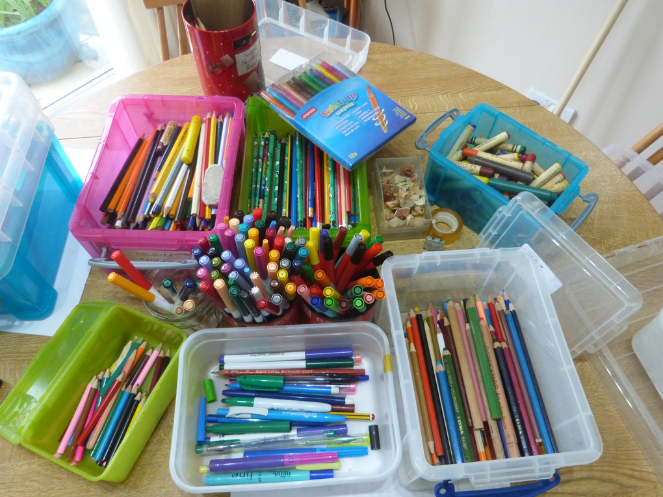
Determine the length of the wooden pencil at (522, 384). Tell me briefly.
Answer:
0.154 metres, roughly.
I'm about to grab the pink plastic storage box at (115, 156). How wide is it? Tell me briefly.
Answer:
Something like 0.171 metres.
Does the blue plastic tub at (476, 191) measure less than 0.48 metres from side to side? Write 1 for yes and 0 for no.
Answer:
1
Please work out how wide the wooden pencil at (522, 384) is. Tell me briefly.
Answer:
It's about 0.006 metres across.
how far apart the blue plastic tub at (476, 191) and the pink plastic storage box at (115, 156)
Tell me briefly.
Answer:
Roughly 0.442 metres in a straight line.
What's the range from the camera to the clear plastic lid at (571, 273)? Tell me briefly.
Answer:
It's 0.536 metres away.
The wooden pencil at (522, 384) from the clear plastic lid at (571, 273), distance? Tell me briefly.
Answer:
roughly 0.123 metres
